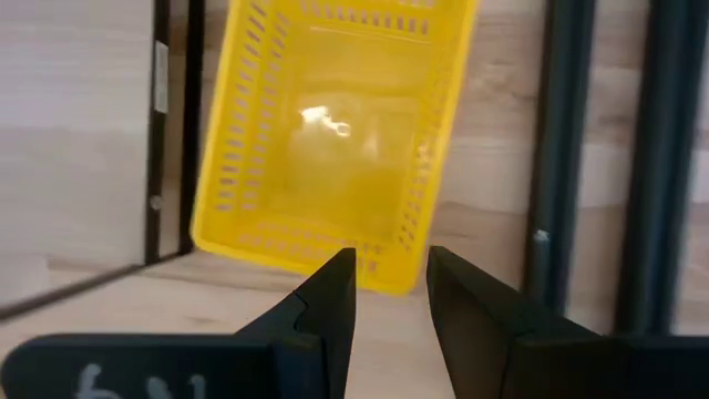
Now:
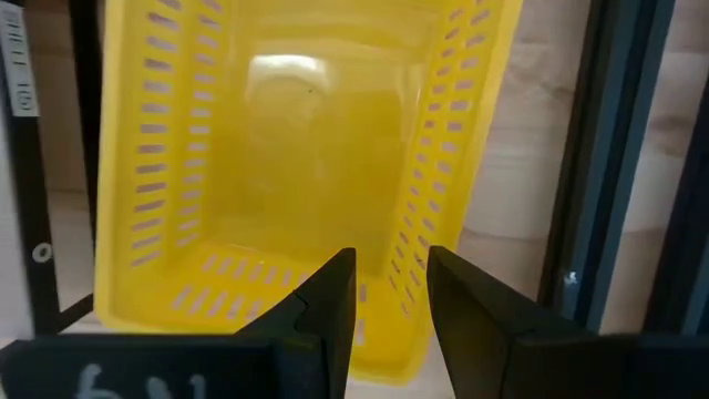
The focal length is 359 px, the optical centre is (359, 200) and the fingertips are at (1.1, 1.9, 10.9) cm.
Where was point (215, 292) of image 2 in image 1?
[269, 239]
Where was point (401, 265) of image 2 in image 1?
[405, 234]
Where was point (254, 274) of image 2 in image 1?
[295, 235]
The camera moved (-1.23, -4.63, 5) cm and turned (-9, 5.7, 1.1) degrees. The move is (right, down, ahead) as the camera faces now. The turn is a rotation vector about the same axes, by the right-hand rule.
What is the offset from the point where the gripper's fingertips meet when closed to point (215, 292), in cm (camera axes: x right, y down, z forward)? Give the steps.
In image 1: (269, 239)
Lens distortion: small
Corrected for the turn = (269, 239) rotated by (9, -5.7, -1.1) degrees = (231, 185)
Disparity in y = 185 - 292 = -107 px
Pixels from centre = 185 - 200 = -15 px
Depth = (focal length * move down - pixels from centre * move ahead) / disparity = (359 * (-4.63) - (-15) * 5) / (-107) = (-1662.17 - (-75)) / (-107) = -1587.17 / (-107) = 14.8 cm
Right of the camera = (x - centre x) * depth / focal length = (215 - 359) * 14.8 / 359 = -5.9 cm
Down from the camera = (y - centre y) * depth / focal length = (292 - 200) * 14.8 / 359 = 3.8 cm
From the fingertips = (right, down, depth) - fingertips = (-5.9, 3.8, 14.8) - (1.1, 1.9, 10.9) = (-7.0, 1.9, 3.9) cm
Between the fingers? no
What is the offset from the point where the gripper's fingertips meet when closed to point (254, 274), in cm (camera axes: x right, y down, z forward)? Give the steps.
In image 1: (295, 235)
Lens distortion: small
Corrected for the turn = (295, 235) rotated by (9, -5.7, -1.1) degrees = (258, 180)
Disparity in y = 180 - 274 = -94 px
Pixels from centre = 180 - 200 = -20 px
Depth = (focal length * move down - pixels from centre * move ahead) / disparity = (359 * (-4.63) - (-20) * 5) / (-94) = (-1662.17 - (-100)) / (-94) = -1562.17 / (-94) = 16.6 cm
Right of the camera = (x - centre x) * depth / focal length = (254 - 359) * 16.6 / 359 = -4.9 cm
Down from the camera = (y - centre y) * depth / focal length = (274 - 200) * 16.6 / 359 = 3.4 cm
From the fingertips = (right, down, depth) - fingertips = (-4.9, 3.4, 16.6) - (1.1, 1.9, 10.9) = (-6.0, 1.5, 5.7) cm
Between the fingers? no
